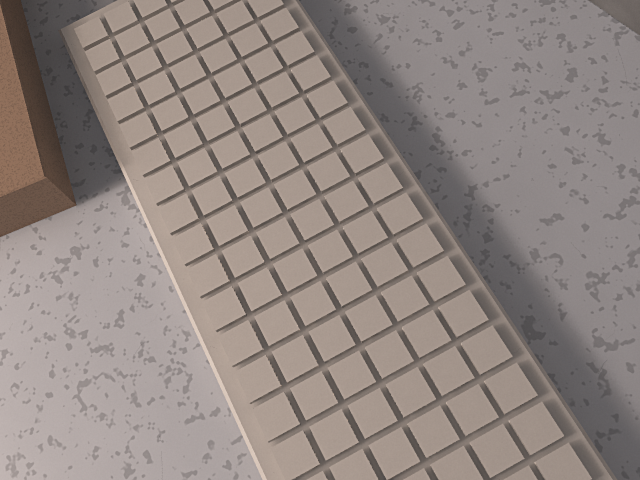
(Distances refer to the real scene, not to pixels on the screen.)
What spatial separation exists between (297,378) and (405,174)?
4.42 inches

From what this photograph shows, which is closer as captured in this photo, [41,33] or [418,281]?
[418,281]

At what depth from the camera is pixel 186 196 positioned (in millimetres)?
366

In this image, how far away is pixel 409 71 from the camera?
0.395 metres

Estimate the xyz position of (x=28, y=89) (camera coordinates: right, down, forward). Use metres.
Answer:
(-0.158, -0.082, 0.393)

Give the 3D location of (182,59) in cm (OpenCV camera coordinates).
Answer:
(-7.6, -10.0, 40.2)

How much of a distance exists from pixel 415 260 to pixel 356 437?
8.4cm

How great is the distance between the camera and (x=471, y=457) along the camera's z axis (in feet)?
0.994

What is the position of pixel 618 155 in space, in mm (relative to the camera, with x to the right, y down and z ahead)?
(148, -42, 359)

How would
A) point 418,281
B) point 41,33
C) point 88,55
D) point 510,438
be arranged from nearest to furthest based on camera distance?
point 510,438
point 418,281
point 88,55
point 41,33

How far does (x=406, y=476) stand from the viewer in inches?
11.96

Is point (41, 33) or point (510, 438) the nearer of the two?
point (510, 438)

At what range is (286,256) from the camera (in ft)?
1.146

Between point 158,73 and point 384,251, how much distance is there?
0.538 ft

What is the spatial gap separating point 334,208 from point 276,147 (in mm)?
47

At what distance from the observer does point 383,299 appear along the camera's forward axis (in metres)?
0.334

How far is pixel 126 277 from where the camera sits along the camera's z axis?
373 millimetres

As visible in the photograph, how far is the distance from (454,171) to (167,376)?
0.576ft

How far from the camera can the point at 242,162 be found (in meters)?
0.372

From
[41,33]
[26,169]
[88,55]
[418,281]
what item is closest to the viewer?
[418,281]

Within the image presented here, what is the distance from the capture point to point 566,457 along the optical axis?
11.61 inches

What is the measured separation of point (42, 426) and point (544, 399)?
0.234 meters
